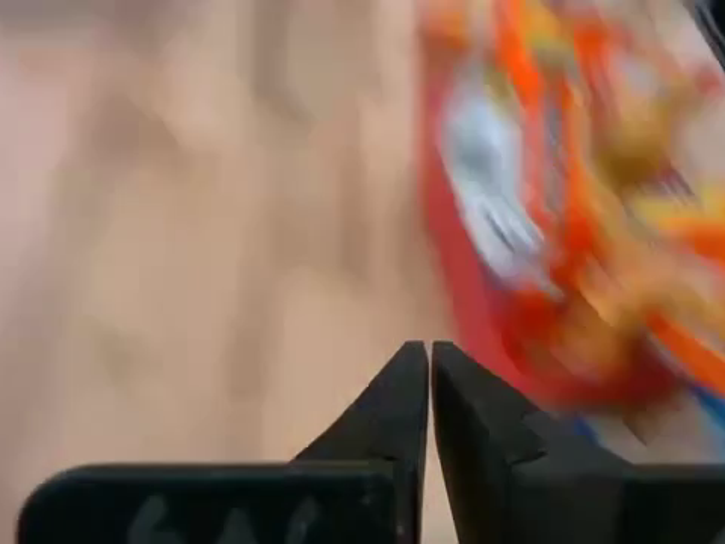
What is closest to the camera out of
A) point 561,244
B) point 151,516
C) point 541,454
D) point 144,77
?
point 151,516

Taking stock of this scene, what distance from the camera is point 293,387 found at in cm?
24.8

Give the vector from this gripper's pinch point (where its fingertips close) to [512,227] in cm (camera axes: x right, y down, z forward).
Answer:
(4.8, -3.9, 9.3)

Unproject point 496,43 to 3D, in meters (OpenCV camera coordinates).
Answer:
(0.069, -0.117, 0.248)

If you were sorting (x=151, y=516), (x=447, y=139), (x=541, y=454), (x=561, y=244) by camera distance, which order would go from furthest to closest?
(x=447, y=139), (x=561, y=244), (x=541, y=454), (x=151, y=516)

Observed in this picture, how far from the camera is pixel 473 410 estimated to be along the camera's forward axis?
2.81 inches

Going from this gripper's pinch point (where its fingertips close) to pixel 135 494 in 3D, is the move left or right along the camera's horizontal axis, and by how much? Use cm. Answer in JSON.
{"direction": "left", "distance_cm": 3.2}

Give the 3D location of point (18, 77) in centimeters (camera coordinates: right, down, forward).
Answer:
(-24.4, -13.8, 35.8)

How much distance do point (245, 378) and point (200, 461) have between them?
0.142 ft

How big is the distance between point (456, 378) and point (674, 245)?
0.588 feet

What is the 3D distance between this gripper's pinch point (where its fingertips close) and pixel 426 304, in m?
0.170

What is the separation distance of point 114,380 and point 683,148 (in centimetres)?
41.4

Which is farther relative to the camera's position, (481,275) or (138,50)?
(138,50)

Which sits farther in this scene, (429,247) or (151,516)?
(429,247)

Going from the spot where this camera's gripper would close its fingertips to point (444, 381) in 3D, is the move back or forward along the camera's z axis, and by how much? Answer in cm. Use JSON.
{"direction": "back", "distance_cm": 2.3}

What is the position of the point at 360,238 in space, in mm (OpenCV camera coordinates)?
(-1, -21, 300)

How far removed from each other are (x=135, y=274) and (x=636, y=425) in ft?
0.886

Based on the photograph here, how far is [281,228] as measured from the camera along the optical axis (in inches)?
11.84

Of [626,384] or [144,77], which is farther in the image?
[144,77]

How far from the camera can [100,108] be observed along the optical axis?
0.346 m

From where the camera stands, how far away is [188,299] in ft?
0.890

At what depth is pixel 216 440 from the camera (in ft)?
0.764

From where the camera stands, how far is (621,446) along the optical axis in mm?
228

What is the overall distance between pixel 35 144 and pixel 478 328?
304 mm

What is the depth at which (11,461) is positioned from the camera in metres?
0.224

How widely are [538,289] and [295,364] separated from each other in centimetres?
12.8

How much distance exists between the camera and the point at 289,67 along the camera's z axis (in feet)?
1.257
